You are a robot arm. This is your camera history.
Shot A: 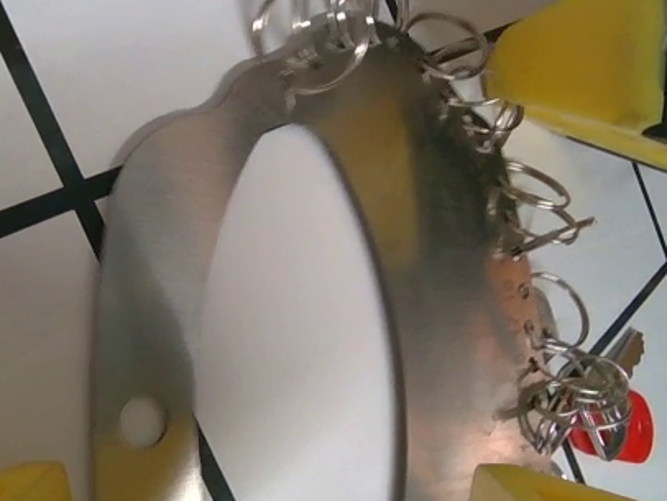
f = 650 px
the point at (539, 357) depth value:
18.8 centimeters.
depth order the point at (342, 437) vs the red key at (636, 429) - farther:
The red key at (636, 429).
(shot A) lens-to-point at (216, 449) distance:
11.6 centimeters.
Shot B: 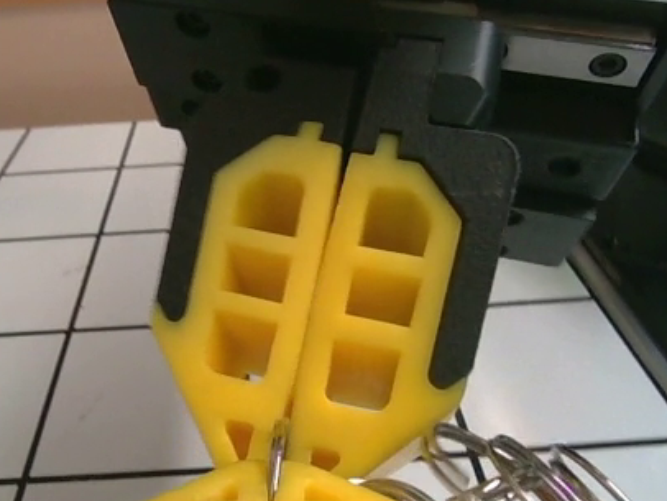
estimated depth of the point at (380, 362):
10.3 centimeters.
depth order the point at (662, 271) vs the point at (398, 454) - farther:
The point at (662, 271).
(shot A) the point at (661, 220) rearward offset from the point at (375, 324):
10.8 centimeters.
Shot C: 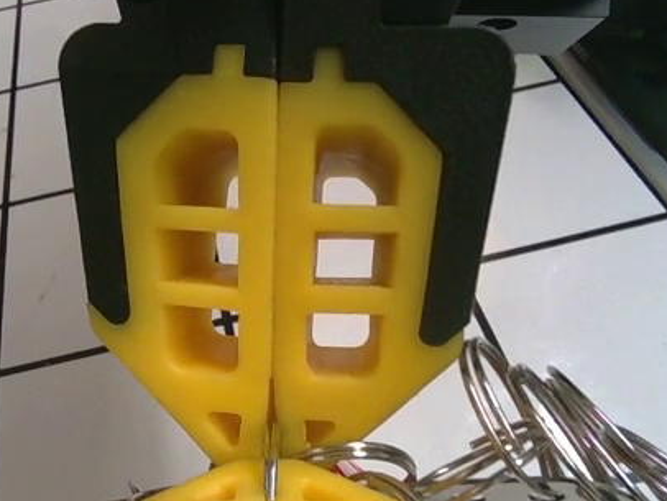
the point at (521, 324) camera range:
26.8 centimeters.
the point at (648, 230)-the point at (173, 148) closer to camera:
The point at (173, 148).
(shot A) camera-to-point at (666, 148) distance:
13.7 centimeters.
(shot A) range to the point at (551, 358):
19.1 centimeters.
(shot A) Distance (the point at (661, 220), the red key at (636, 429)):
8.4 centimeters.
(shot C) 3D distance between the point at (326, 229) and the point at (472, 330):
19.5 centimeters.
